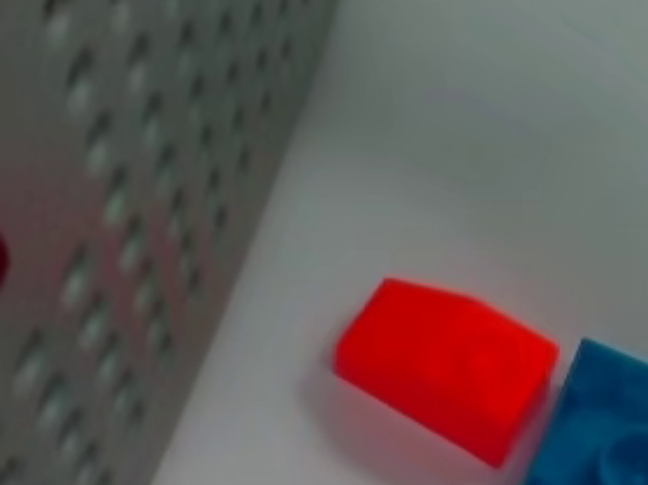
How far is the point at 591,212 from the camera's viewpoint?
242 mm

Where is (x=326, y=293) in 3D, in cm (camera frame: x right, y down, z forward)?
(0.0, 0.9, 23.6)

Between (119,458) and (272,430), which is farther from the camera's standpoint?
(272,430)

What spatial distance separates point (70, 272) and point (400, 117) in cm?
11.4

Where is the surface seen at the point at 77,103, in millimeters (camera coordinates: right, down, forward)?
(-23, -13, 138)

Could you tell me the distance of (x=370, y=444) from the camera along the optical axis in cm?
22.3

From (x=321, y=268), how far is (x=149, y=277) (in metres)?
0.066

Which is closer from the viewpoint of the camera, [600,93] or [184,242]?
[184,242]

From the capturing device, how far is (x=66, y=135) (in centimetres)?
13.6

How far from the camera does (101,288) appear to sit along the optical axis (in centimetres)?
15.8

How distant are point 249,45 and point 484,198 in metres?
0.068

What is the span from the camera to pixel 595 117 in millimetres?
252

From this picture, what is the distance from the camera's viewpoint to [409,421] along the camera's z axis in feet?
0.737

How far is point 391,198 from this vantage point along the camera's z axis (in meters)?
0.245

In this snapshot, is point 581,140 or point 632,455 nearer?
point 632,455

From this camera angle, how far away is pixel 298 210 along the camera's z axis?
0.800 feet

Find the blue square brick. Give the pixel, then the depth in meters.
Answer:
[637, 474], 0.210 meters

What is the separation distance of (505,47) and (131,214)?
11.8cm
